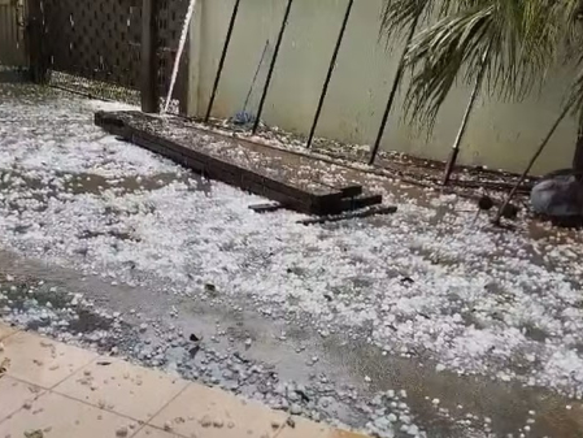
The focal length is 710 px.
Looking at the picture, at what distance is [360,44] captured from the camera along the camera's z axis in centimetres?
502

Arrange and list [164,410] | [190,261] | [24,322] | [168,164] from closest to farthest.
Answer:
[164,410]
[24,322]
[190,261]
[168,164]

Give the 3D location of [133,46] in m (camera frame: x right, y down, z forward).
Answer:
(-1.49, -1.63, 6.66)

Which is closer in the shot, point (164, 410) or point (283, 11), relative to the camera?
point (164, 410)

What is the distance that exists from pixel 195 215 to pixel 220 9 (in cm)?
269

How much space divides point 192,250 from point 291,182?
0.90 metres

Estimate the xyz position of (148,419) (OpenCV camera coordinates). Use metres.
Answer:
(-0.35, 0.49, 1.75)

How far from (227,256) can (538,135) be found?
2.37 meters

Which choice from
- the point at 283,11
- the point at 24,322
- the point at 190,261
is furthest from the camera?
the point at 283,11

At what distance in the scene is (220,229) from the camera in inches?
131

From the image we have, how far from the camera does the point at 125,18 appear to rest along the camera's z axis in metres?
6.72

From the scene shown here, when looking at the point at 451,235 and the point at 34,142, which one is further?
the point at 34,142

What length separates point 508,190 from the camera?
4147 mm

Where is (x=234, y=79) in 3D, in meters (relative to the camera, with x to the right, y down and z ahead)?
(-0.46, -1.13, 5.76)

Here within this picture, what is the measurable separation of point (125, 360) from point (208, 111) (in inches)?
148

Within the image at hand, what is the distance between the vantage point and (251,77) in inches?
223

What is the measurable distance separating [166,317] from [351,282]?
764 mm

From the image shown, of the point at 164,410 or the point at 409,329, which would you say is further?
the point at 409,329

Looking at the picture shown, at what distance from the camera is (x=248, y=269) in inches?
113

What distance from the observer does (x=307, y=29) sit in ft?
17.3

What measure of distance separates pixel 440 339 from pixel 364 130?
9.76 ft

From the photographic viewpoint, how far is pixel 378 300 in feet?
8.67

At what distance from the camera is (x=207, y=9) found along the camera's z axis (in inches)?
224
